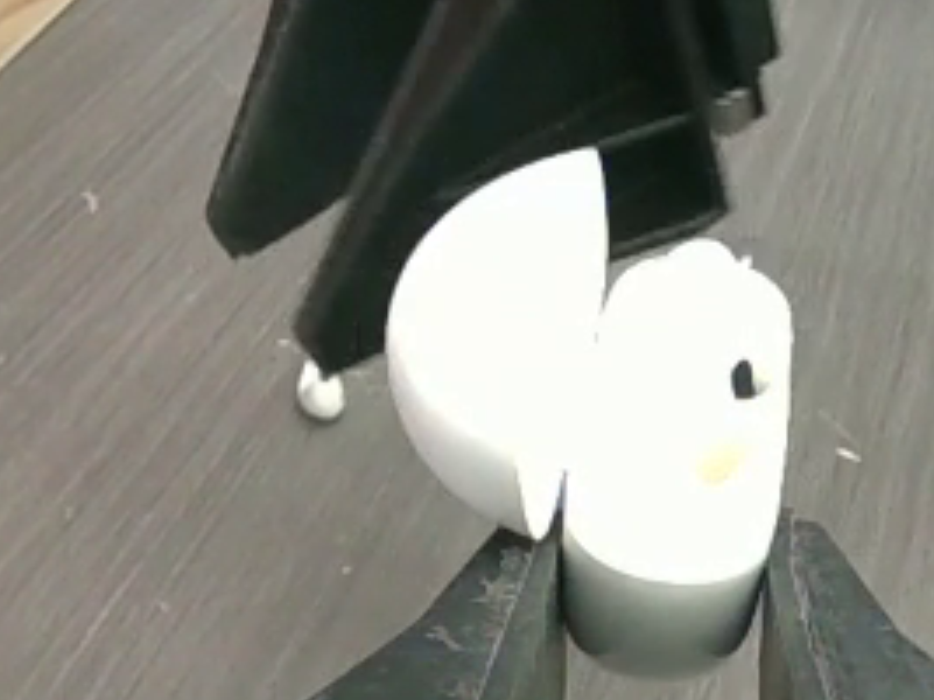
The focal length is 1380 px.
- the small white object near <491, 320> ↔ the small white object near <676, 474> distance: 2.3 cm.
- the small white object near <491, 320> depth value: 13.0 cm.
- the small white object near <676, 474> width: 1.9 cm.
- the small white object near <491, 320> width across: 2.0 cm.
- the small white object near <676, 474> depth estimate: 12.9 cm.
